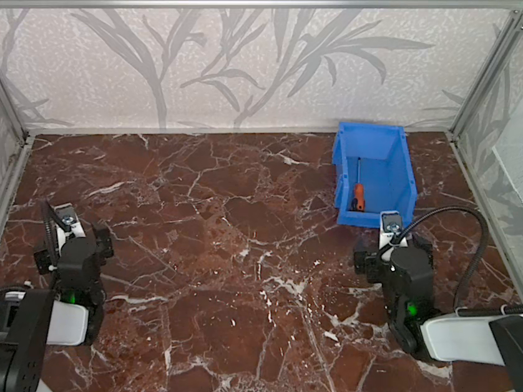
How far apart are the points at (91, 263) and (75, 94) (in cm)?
59.3
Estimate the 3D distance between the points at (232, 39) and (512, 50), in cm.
63.8
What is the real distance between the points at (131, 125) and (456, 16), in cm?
83.8
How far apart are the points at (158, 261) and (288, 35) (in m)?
0.59
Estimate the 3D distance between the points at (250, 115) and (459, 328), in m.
0.77
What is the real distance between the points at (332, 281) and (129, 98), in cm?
67.3
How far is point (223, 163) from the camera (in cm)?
117.2
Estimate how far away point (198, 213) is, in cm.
107.0
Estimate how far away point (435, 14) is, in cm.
102.5
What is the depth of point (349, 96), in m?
1.21
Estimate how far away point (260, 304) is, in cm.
93.0
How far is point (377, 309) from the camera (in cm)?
92.5
